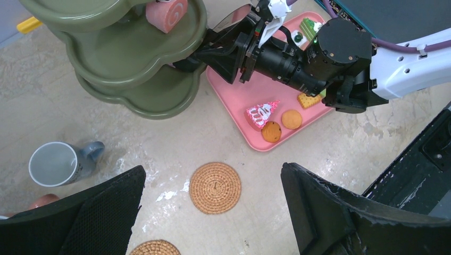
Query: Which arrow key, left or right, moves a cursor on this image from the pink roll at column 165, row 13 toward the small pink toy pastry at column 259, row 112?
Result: right
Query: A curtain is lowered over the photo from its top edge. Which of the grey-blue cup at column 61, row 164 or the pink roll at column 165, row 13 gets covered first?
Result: the pink roll
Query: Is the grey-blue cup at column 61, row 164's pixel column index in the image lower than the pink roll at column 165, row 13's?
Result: yes
